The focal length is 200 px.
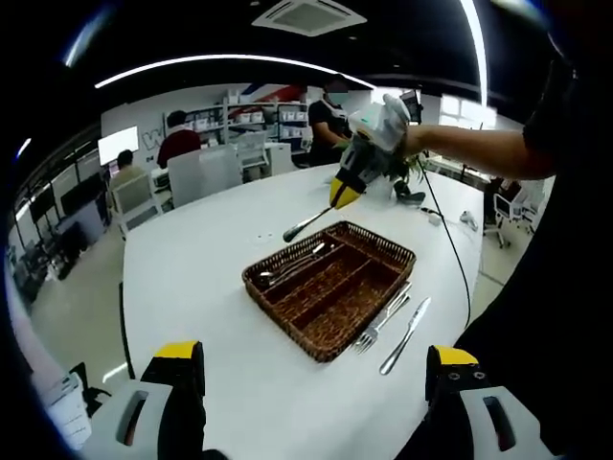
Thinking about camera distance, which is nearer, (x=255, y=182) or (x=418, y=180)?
(x=255, y=182)

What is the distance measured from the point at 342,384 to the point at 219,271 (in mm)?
390

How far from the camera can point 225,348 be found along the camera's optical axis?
29.9 centimetres

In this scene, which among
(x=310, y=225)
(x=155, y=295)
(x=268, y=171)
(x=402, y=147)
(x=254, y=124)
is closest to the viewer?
(x=402, y=147)

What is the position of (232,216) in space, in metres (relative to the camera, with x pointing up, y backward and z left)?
(0.130, -0.739, 0.339)

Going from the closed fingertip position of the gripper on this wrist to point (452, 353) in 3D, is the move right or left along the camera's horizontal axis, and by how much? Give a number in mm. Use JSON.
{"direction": "right", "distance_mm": 73}

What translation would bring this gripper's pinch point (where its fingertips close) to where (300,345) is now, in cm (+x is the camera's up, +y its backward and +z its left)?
(-11.4, -19.3, 2.8)

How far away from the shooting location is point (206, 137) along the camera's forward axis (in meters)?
3.926

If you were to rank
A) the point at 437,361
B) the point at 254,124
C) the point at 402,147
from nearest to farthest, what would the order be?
the point at 437,361 → the point at 402,147 → the point at 254,124

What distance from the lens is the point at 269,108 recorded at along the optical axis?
10.012ft

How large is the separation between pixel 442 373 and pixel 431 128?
35.7 cm

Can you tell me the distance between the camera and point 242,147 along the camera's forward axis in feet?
8.213

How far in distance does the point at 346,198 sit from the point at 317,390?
0.313 m

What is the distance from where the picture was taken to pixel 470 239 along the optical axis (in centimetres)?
65.0

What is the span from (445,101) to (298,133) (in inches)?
166.00

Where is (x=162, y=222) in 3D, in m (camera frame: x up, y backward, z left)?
(0.119, -0.708, 0.703)

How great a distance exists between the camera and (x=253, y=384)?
25.1cm

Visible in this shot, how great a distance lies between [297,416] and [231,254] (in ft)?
1.466

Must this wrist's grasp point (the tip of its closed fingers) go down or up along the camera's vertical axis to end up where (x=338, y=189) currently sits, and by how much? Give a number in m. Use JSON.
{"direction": "up", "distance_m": 0.151}

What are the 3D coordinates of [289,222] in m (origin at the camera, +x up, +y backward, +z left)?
(0.090, -0.689, 0.098)

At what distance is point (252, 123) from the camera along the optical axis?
420.8cm

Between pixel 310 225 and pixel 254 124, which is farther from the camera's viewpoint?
pixel 254 124

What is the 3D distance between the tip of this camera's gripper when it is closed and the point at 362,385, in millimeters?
220

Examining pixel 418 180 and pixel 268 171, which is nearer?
pixel 418 180

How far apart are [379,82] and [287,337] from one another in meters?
6.372

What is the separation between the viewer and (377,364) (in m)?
0.288

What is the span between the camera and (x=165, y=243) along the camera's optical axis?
1.856 ft
